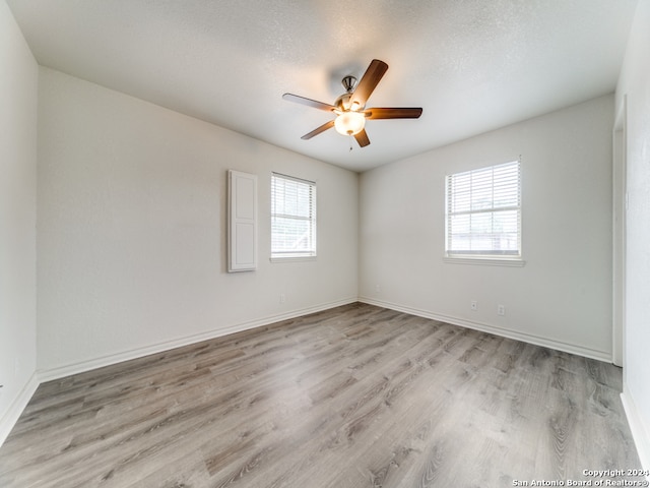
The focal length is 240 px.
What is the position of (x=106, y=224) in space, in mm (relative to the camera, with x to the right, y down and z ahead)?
(-2070, -187, 2295)

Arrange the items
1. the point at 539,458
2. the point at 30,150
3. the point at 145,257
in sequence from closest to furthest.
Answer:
the point at 539,458
the point at 30,150
the point at 145,257

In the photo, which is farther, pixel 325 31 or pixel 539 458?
pixel 325 31

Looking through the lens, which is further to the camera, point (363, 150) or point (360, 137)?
point (363, 150)

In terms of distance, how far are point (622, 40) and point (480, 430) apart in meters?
2.86

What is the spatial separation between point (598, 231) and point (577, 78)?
1438mm

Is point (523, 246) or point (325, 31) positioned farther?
point (523, 246)

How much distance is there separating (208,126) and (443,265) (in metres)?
3.65

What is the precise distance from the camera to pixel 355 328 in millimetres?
3254

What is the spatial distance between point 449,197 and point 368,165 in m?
1.52

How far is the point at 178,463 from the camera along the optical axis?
1.28 m

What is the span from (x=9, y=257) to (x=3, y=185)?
46 cm

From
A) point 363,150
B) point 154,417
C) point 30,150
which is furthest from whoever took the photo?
point 363,150

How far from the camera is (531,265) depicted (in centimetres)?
280

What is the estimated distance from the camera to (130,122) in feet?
7.95

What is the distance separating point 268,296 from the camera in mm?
3516

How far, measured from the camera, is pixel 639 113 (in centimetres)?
151

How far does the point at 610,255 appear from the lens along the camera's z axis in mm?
2340

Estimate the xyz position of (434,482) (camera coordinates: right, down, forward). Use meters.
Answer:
(0.53, 1.15, 1.17)

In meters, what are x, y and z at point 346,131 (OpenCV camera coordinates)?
(0.19, -0.98, 2.12)

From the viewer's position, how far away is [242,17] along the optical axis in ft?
5.22

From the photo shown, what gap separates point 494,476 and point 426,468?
12.6 inches

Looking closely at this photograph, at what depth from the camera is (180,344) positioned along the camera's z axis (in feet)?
8.84
